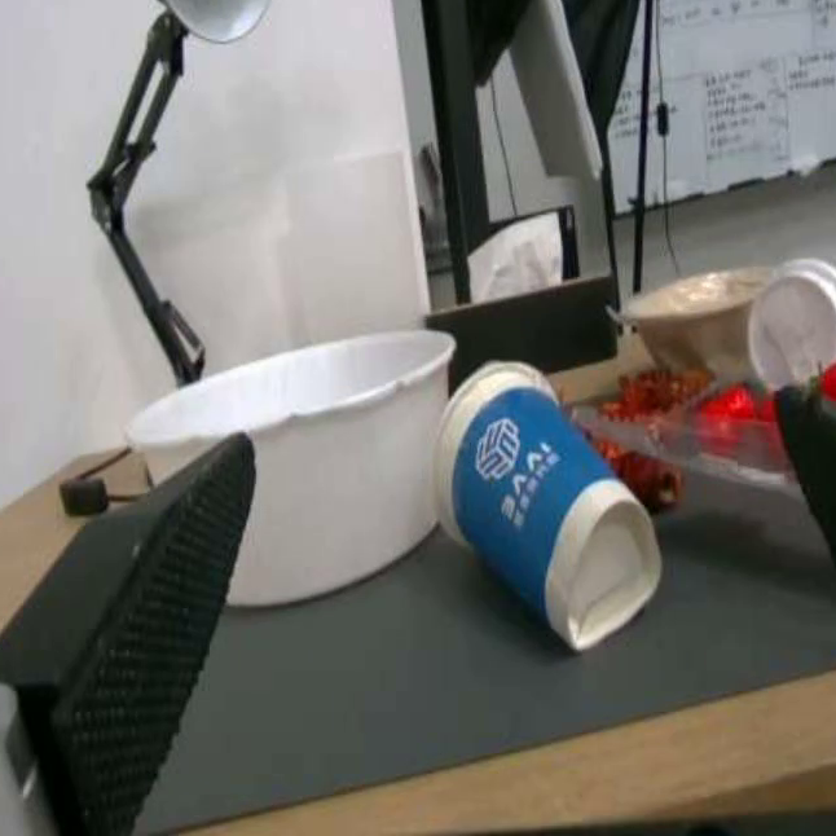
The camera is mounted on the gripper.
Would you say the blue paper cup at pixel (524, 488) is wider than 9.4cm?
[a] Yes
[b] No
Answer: b
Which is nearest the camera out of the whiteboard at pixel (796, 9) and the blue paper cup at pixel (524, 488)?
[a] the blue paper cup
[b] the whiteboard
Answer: a
